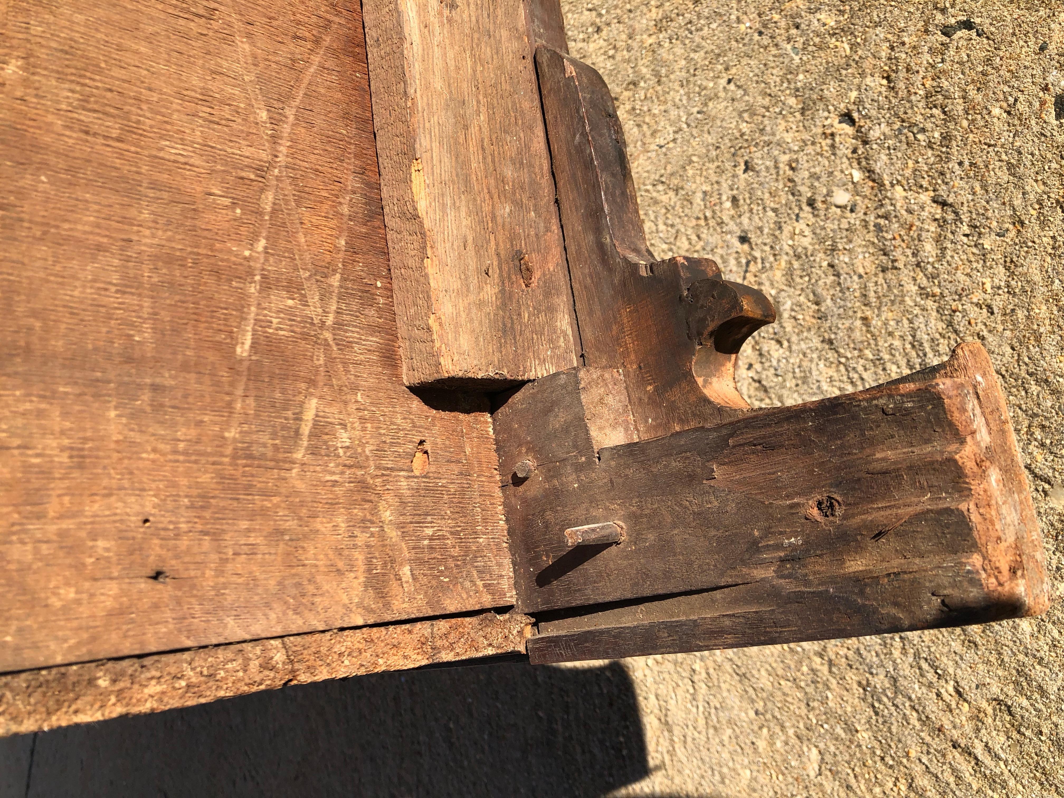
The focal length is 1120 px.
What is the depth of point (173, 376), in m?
0.328
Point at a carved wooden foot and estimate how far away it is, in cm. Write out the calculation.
Pixel: (728, 471)
Edges: (579, 335), (1013, 616)
Apparent size = sqrt((1013 - 579)**2 + (616 - 335)**2) = 517 px
Real size ~ 16.0 cm
Distance = focal length * real size / apparent size = 1120 * 16.0 / 517 = 34.7 cm
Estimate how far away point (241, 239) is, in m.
0.356
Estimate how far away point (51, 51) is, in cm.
33.0
